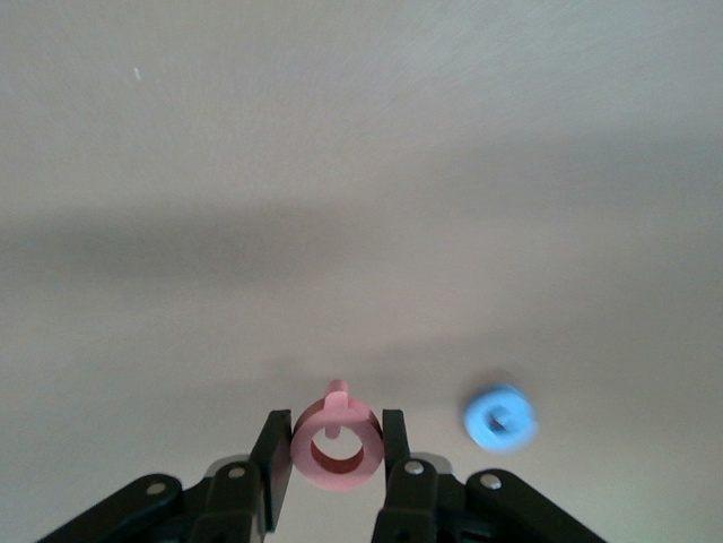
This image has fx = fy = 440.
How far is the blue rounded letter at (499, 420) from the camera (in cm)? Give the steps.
Actual size ≈ 3.2 cm
Edge pixels: (470, 436), (530, 404)
Size in the image = sqrt((530 - 470)^2 + (436 - 404)^2) = 68 px
Depth = focal length * actual size / size in the image = 440 * 3.2 / 68 = 20.7 cm
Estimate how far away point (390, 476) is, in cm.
11.5
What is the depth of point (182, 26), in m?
0.16
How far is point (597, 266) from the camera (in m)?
0.20
